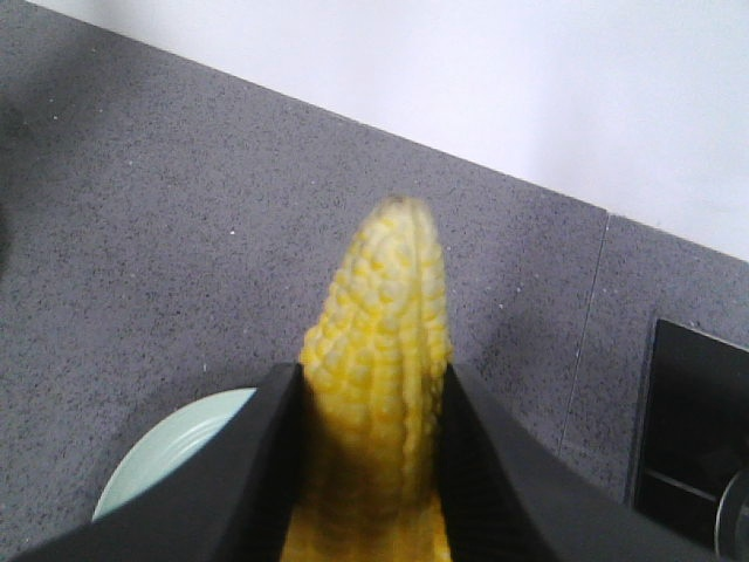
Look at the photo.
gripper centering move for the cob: 0 cm right, 2 cm up.
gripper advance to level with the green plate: 24 cm.
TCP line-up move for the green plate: 13 cm left, 19 cm down.
